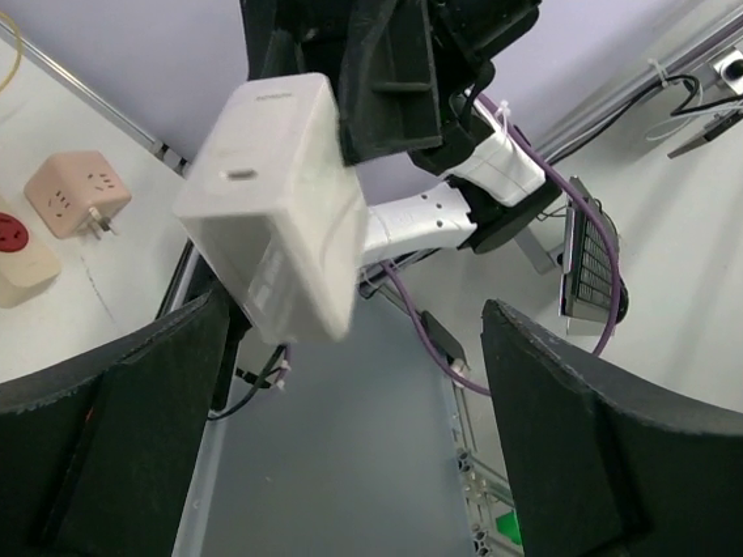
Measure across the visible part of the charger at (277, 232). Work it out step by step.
Actual size ≈ 7.0 cm
Edges: (235, 91), (310, 341)
Size in the image = √((310 - 235)² + (341 - 91)²) = 261 px
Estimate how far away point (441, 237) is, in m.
0.539
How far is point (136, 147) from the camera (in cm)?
62.8
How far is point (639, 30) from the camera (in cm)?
67.5
